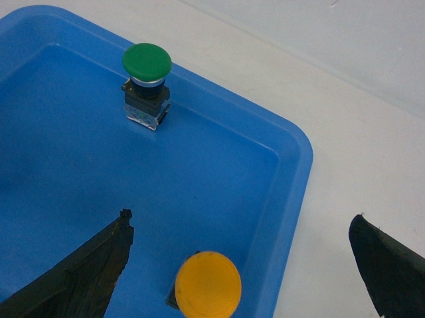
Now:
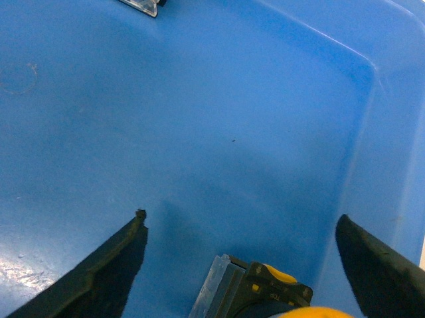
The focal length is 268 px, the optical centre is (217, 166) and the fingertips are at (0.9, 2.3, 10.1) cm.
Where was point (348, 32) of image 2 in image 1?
[265, 138]
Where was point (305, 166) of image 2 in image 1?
[237, 209]
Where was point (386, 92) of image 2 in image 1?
[282, 170]
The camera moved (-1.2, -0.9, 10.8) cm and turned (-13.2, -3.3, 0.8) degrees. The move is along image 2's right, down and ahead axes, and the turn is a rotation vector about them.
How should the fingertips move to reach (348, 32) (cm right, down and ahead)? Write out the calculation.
In image 1: (265, 138)
Lens distortion: small
Without the rotation = (265, 138) rotated by (13.2, 3.3, -0.8) degrees = (283, 71)
Shift in x = 283 - 348 = -65 px
Pixels from centre = 283 - 217 = 66 px
Depth = (focal length * move right - pixels from centre * move ahead) / shift = (268 * (-1.2) - 66 * 10.8) / (-65) = (-321.6 - 712.8) / (-65) = -1034.4 / (-65) = 15.9 cm
Right of the camera = (x - centre x) * depth / focal length = (348 - 217) * 15.9 / 268 = 7.8 cm
Down from the camera = (y - centre y) * depth / focal length = (32 - 166) * 15.9 / 268 = -7.9 cm
From the fingertips = (right, down, depth) - fingertips = (7.8, -7.9, 15.9) - (0.9, 2.3, 10.1) = (6.9, -10.2, 5.8) cm
Between the fingers? no
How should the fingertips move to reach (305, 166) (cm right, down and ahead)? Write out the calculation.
In image 1: (237, 209)
Lens distortion: small
Without the rotation = (237, 209) rotated by (13.2, 3.3, -0.8) degrees = (253, 147)
Shift in x = 253 - 305 = -52 px
Pixels from centre = 253 - 217 = 36 px
Depth = (focal length * move right - pixels from centre * move ahead) / shift = (268 * (-1.2) - 36 * 10.8) / (-52) = (-321.6 - 388.8) / (-52) = -710.4 / (-52) = 13.7 cm
Right of the camera = (x - centre x) * depth / focal length = (305 - 217) * 13.7 / 268 = 4.5 cm
Down from the camera = (y - centre y) * depth / focal length = (166 - 166) * 13.7 / 268 = 0.0 cm
From the fingertips = (right, down, depth) - fingertips = (4.5, 0.0, 13.7) - (0.9, 2.3, 10.1) = (3.6, -2.3, 3.6) cm
Between the fingers? no
